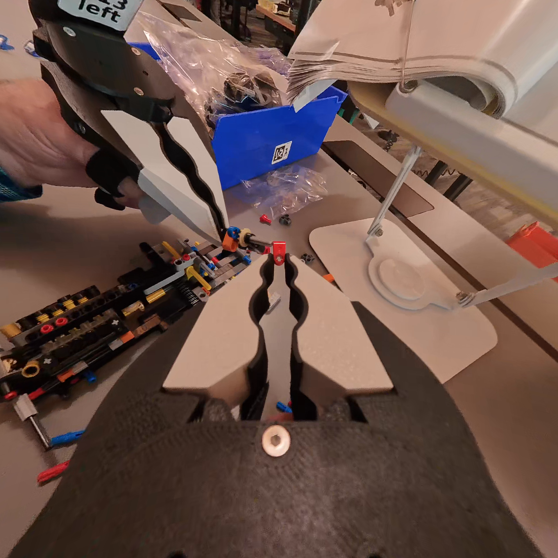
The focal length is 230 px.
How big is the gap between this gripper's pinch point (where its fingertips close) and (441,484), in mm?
125

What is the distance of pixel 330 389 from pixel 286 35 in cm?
310.5

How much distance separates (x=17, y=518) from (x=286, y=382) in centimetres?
17.4

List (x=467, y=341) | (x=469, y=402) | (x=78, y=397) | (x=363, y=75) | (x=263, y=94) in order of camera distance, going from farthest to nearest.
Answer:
(x=263, y=94)
(x=467, y=341)
(x=469, y=402)
(x=363, y=75)
(x=78, y=397)

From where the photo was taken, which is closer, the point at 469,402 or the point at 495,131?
the point at 495,131

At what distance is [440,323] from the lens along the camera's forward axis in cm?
27.5

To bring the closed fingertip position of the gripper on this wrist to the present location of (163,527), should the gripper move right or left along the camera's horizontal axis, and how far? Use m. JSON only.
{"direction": "left", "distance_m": 0.020}

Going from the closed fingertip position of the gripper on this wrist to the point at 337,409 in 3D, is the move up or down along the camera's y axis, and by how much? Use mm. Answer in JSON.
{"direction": "down", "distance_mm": 47}

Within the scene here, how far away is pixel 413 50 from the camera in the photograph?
0.543ft

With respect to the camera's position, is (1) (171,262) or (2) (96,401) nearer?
(2) (96,401)

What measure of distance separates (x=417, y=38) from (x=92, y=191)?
13.79 inches

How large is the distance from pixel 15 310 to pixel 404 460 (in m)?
0.28

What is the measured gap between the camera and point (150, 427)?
0.180 ft

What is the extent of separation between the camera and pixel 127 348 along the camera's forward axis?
18.9 cm

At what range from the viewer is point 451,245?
0.38 meters

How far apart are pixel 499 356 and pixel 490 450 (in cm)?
11.2

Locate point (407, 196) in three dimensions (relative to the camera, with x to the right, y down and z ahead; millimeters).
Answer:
(248, -158, 450)

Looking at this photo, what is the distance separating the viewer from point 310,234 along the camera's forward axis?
0.32 meters

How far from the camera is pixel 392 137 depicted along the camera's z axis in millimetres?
2640

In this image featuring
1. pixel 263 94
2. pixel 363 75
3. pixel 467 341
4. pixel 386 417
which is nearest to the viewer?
pixel 386 417

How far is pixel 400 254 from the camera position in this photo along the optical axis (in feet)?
1.09

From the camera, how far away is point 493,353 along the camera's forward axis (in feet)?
0.89

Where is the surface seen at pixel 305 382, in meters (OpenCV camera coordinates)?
(0.008, 0.032, 0.072)

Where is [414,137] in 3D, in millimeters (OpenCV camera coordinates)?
(106, -110, 182)

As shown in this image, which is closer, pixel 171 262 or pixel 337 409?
pixel 337 409

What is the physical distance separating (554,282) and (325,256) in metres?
0.40

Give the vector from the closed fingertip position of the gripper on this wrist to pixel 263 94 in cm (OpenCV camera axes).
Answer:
(-2.1, -22.5, 15.1)
